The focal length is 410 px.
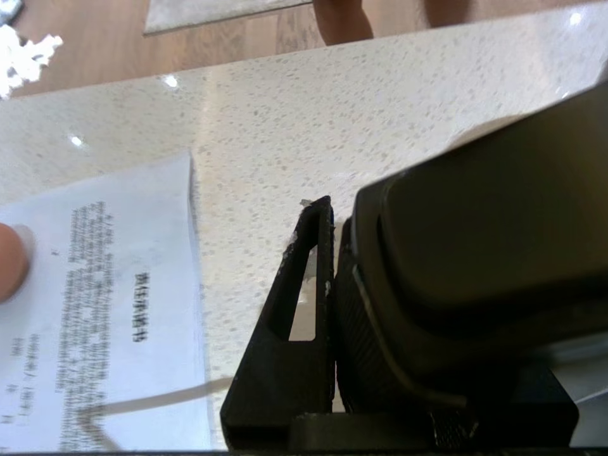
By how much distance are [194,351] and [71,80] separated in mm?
1920

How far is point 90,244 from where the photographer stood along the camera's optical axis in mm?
309

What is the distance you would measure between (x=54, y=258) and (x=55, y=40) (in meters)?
2.099

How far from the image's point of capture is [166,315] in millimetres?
273

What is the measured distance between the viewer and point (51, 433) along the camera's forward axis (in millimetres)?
262

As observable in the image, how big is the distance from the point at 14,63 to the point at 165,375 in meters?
2.245

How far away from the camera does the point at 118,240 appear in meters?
0.305

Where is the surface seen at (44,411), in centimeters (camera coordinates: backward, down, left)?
(-26.9, 11.8, 16.7)

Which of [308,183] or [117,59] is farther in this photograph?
[117,59]

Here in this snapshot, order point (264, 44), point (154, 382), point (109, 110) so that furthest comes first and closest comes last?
point (264, 44), point (109, 110), point (154, 382)

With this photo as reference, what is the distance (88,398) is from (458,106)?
1.033 ft

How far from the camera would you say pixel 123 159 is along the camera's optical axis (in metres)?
0.337

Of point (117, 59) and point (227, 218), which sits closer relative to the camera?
point (227, 218)

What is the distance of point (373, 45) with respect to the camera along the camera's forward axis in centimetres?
32.4

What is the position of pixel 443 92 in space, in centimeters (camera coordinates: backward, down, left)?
(-29.2, -9.9, -10.1)

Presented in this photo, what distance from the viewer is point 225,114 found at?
333 millimetres

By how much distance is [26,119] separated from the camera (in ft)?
1.266

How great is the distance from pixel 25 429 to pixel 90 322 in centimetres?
7.4

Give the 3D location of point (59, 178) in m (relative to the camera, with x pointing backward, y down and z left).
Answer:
(-0.346, -0.041, 0.201)

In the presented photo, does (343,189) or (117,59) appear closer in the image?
(343,189)

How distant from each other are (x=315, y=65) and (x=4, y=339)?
0.306m

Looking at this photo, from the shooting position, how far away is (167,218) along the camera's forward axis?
0.302m

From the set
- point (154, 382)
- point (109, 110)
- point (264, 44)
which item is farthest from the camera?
point (264, 44)
